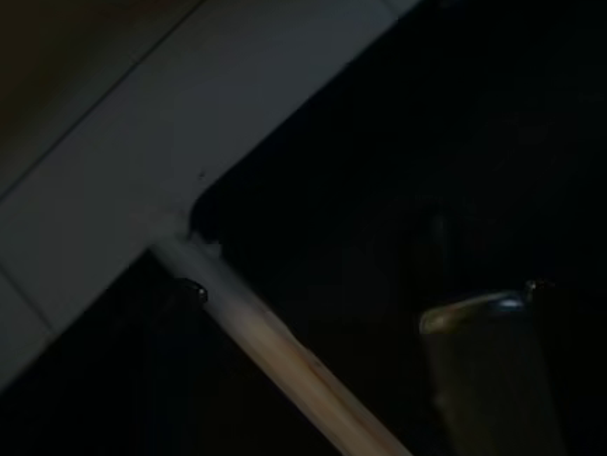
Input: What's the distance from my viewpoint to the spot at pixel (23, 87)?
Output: Maybe 31.8in.
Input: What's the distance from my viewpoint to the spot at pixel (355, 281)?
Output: Maybe 27.7in.
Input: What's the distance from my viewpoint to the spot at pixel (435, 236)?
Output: Maybe 27.4in.
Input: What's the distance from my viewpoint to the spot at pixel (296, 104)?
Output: Maybe 28.3in.
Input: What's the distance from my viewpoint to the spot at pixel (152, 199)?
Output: Maybe 29.3in.
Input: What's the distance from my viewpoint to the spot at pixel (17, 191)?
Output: Maybe 30.8in.
